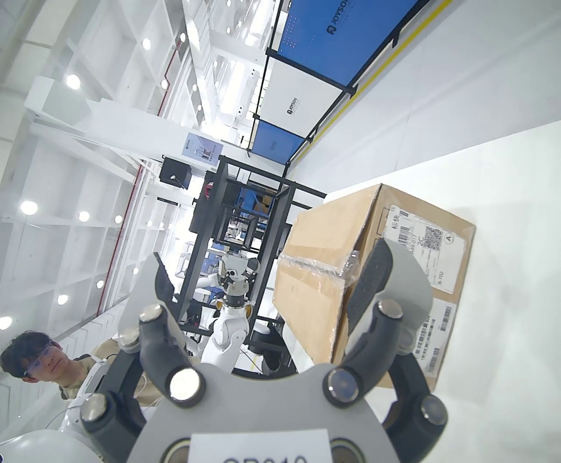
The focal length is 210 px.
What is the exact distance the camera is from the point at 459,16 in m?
1.17

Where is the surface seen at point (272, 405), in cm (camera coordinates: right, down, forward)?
(-0.2, 4.7, 5.4)

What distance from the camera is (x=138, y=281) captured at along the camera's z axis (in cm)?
9.3

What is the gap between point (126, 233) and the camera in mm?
4636

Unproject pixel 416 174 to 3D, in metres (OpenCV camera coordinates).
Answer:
(0.278, -0.109, 0.418)

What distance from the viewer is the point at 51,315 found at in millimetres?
3433

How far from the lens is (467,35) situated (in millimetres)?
1083

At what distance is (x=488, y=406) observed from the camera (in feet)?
0.66

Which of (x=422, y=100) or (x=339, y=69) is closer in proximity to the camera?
(x=422, y=100)

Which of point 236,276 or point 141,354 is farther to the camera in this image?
point 236,276

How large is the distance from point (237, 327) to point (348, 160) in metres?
1.96

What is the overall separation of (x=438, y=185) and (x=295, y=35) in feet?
8.22

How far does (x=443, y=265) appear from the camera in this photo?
0.27m

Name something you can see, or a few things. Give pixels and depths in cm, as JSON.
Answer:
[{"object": "box", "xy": [325, 228], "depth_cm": 34.6}, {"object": "printed barcode label", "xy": [443, 251], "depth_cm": 27.1}]

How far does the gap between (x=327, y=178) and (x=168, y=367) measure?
2556mm

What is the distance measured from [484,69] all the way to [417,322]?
1.54m

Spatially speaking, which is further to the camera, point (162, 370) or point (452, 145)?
point (452, 145)

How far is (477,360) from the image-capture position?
228 millimetres
